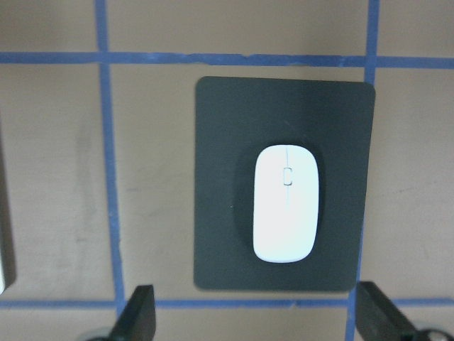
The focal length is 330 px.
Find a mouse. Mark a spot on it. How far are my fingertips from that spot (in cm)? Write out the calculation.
Where the fingertips would meet: at (252, 289), depth ≈ 16.0 cm
Mouse: at (286, 179), depth ≈ 28.9 cm
Forward = object depth - fingertip depth = 28.9 - 16.0 = 12.9 cm
Right of the fingertips ≈ 3.9 cm
Down from the fingertips ≈ -5.0 cm
Straight-line distance = √(forward² + right² + down²) = √(12.9² + 3.9² + (-5.0)²) = 14.4 cm
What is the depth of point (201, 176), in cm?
30.9
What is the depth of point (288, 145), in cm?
29.4
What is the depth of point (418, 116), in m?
0.305
